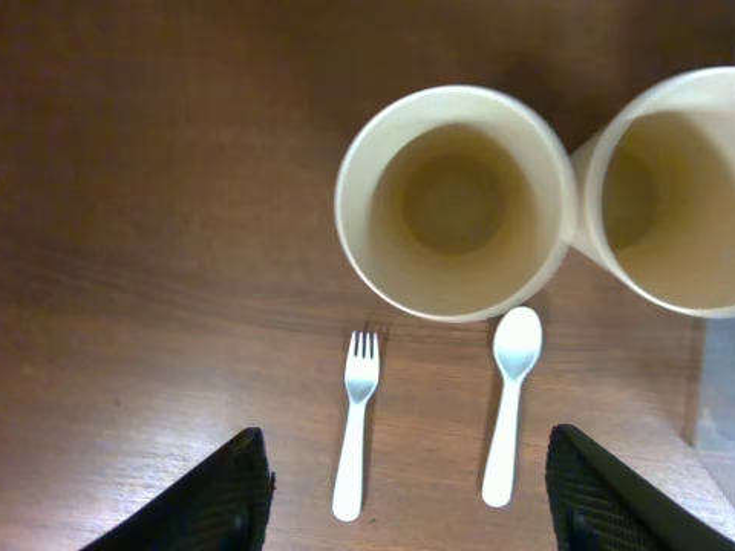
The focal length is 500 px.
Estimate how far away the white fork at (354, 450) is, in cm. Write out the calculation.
Actual size: about 15.6 cm
Edge pixels: (347, 521), (366, 332)
Size in pixels = sqrt((366 - 347)^2 + (521 - 332)^2) = 190 px
Depth = focal length * actual size / size in pixels = 500 * 15.6 / 190 = 41.1 cm
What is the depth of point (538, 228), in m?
0.226
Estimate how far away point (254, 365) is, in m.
0.391
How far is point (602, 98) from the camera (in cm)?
33.7
